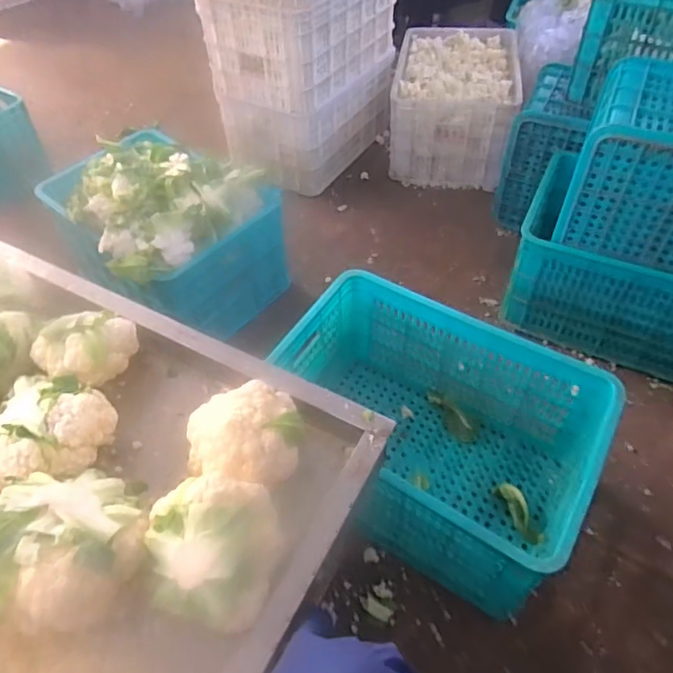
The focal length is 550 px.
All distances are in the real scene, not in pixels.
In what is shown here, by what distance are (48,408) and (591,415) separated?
0.79 metres

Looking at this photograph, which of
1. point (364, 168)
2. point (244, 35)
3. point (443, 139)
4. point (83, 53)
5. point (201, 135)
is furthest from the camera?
point (83, 53)

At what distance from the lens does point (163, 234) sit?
3.551 feet

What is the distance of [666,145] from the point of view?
0.88 meters

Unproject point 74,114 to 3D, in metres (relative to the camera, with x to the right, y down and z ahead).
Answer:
(-0.984, -0.834, 1.994)

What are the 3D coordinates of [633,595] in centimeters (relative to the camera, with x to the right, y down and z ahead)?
(49.7, 43.2, 97.6)

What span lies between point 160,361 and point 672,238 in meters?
0.92

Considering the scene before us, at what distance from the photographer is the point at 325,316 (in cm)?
104.1

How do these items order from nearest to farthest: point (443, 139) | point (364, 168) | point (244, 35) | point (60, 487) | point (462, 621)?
point (60, 487), point (462, 621), point (244, 35), point (443, 139), point (364, 168)

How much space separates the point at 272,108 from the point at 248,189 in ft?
1.29

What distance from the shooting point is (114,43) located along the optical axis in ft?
8.07

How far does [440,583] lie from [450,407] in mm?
347

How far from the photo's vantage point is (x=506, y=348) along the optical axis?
100.8cm

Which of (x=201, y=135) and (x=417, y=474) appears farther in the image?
(x=201, y=135)

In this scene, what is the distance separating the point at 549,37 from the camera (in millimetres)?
1542

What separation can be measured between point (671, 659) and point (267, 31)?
1.48m

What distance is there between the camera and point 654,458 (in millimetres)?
1112

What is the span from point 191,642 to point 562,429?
71.6 centimetres

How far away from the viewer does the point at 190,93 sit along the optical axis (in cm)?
201.9

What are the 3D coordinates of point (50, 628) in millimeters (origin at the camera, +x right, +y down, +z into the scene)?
(-288, 291, 563)

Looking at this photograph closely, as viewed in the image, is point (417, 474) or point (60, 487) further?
point (417, 474)

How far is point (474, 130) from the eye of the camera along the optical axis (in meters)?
1.48
